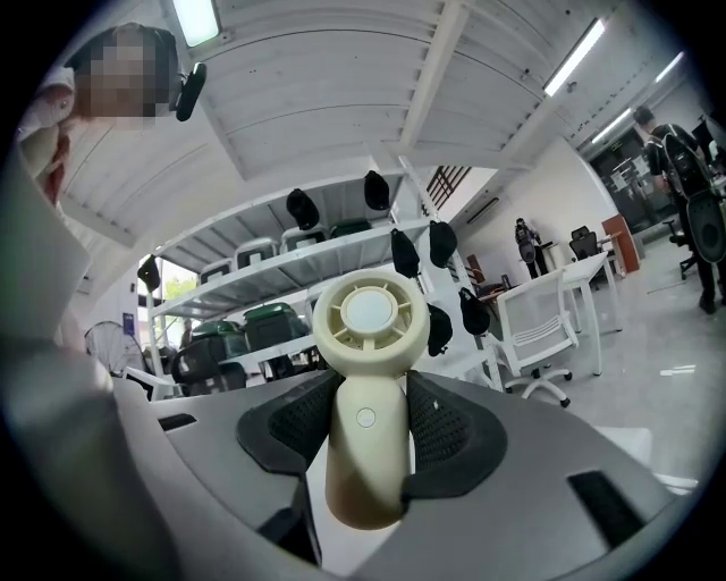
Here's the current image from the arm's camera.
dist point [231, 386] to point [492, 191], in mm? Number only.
4965
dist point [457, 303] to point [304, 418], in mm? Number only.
1441
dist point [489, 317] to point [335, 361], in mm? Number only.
967
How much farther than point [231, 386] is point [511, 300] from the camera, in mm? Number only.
257
